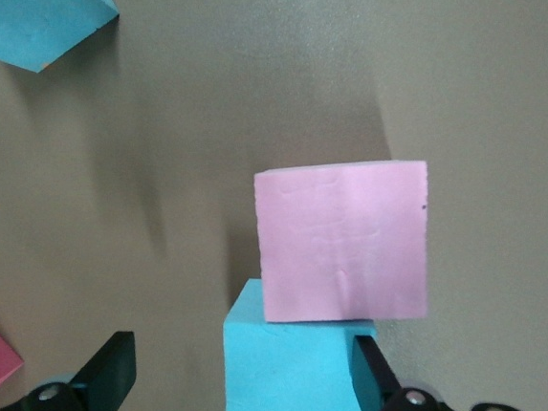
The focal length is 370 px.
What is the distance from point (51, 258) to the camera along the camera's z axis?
22.0 centimetres

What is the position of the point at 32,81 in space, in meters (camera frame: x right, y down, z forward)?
(-0.136, -0.070, 0.207)

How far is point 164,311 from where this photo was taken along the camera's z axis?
21.6cm

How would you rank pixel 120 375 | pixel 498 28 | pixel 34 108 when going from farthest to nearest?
pixel 34 108
pixel 498 28
pixel 120 375

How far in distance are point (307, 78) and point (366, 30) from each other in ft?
0.120

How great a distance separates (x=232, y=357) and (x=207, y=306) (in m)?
0.066

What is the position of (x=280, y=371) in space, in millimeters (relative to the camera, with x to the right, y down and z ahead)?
(3, 67, 148)

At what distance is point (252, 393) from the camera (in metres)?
0.151

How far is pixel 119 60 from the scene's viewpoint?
0.657ft

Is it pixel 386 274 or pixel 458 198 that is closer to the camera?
pixel 386 274

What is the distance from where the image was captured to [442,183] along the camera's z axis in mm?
190

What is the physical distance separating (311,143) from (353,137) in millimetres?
22

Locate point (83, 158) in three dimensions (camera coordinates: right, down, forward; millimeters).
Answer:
(-109, -27, 209)

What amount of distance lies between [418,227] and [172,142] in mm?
134

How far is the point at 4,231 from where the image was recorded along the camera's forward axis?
221 millimetres

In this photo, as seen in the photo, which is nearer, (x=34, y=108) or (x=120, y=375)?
(x=120, y=375)

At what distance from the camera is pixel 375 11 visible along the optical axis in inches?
7.21

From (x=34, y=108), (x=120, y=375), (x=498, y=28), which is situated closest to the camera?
(x=120, y=375)

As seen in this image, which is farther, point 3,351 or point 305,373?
point 3,351

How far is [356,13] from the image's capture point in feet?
0.605

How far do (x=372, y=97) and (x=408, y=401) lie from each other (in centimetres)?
14.0

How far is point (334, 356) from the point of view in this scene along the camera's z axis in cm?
14.5

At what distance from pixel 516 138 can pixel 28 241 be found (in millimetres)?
276
